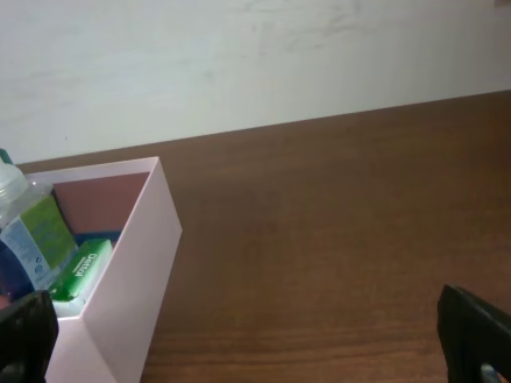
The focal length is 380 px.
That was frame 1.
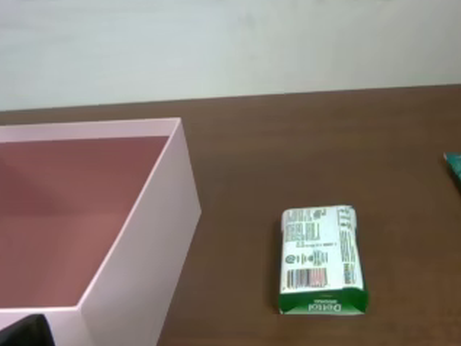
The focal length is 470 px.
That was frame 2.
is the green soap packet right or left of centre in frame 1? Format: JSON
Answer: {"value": "left"}
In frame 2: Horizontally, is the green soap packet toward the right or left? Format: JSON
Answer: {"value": "right"}
